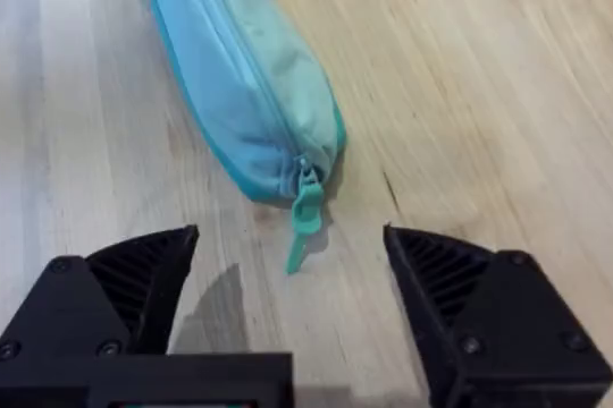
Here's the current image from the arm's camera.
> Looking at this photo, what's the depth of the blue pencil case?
20.1 centimeters
